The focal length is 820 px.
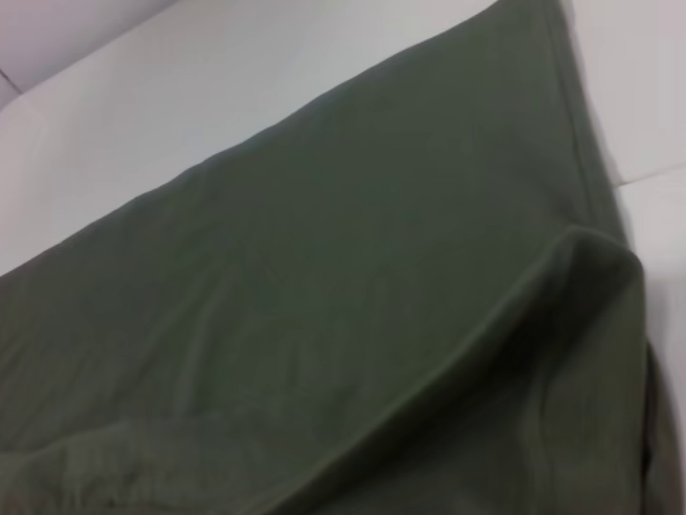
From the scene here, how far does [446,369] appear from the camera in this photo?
1.083ft

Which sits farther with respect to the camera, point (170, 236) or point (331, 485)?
point (170, 236)

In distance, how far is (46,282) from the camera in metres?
0.630

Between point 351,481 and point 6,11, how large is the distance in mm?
983

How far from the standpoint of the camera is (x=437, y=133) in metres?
0.466

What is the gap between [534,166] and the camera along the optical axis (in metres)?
0.396

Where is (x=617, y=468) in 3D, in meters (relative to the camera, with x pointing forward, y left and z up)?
(0.265, -0.088, -0.067)

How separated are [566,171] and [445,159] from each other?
7.8 cm

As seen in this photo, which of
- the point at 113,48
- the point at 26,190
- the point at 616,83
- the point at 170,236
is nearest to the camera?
the point at 616,83

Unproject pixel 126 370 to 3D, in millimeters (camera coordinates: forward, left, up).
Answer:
(470, 125, -65)

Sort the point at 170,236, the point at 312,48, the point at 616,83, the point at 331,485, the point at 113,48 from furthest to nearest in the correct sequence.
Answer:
the point at 113,48
the point at 312,48
the point at 170,236
the point at 616,83
the point at 331,485

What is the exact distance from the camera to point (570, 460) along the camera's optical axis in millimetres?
275

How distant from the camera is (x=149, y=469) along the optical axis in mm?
391

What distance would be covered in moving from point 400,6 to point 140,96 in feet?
1.089

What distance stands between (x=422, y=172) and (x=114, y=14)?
2.426 feet

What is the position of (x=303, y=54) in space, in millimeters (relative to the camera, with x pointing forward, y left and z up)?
(670, 32, 164)

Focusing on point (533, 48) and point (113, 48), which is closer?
point (533, 48)

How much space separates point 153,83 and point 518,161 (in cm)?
54.1

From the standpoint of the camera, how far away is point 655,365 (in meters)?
0.287

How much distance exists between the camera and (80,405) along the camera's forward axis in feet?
1.546

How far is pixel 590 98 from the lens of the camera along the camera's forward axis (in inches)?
16.33

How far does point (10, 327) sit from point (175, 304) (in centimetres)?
18.5
